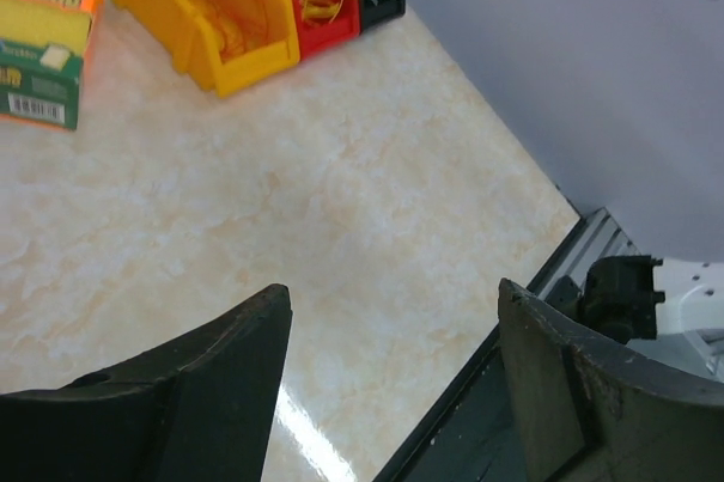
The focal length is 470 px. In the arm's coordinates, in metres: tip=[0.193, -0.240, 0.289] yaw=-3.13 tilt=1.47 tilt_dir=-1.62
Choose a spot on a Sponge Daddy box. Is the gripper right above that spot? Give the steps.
Sponge Daddy box: pixel (52, 0)
Spot straight below the gripper: (211, 433)
Gap right in the image: about -0.201 m
Gap up in the image: about 0.284 m
Image right, in the arm's axes = (cos(yaw), sin(yaw)) = (cos(-3.13), sin(-3.13)) = (-1.000, -0.012)
Image up, in the arm's axes = (-sin(yaw), cos(yaw)) = (0.012, -1.000)
Move = gap right * image right + gap up * image up = -0.201 * (-1.000, -0.012) + 0.284 * (0.012, -1.000) = (0.204, -0.282) m
Goal = tip + move = (0.193, -0.240) + (0.204, -0.282) = (0.397, -0.522) m
Length of the move = sqrt(0.204^2 + (-0.282)^2) = 0.348 m
Lined up (within 0.02 m)? 0.348 >= 0.02, so no
